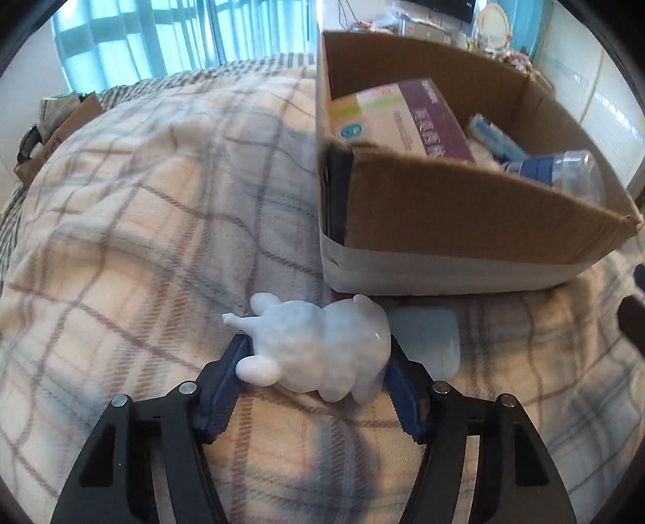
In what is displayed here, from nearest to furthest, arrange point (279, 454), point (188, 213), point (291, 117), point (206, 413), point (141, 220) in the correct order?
1. point (206, 413)
2. point (279, 454)
3. point (141, 220)
4. point (188, 213)
5. point (291, 117)

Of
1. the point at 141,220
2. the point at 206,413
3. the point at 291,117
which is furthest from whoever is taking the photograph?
the point at 291,117

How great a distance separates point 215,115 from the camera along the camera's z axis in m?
0.18

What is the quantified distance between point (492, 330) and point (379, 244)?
118 millimetres

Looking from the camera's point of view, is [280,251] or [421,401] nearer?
[421,401]

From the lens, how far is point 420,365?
0.286ft

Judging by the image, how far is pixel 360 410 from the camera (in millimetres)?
110

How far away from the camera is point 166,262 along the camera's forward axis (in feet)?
0.38

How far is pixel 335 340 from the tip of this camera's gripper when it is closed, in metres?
0.03

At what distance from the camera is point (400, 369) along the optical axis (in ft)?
0.28

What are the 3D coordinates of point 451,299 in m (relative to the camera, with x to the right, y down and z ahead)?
(0.087, 0.015, 0.139)

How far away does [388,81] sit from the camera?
160 millimetres

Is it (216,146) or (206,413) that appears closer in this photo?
(206,413)

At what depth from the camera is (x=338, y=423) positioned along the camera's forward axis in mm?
104

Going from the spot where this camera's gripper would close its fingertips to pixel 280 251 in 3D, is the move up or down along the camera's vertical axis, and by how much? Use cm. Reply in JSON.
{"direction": "up", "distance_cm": 5.0}

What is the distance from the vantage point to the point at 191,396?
6.8cm

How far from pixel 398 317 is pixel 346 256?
60mm

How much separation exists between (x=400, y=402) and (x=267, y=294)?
79mm

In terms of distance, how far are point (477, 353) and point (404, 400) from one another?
0.281 ft

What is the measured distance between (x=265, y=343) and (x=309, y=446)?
53mm

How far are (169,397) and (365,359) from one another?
0.250 ft

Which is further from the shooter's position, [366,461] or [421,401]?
[366,461]

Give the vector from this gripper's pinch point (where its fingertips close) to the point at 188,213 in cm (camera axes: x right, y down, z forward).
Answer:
(-7.7, -7.4, 0.6)

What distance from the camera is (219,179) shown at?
142 mm

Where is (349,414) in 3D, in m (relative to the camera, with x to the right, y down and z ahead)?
(0.018, 0.068, 0.108)

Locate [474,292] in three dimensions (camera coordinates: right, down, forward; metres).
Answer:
(0.094, 0.010, 0.122)

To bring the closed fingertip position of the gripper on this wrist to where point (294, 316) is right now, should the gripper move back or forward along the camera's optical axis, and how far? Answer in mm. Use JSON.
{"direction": "back", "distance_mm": 26}
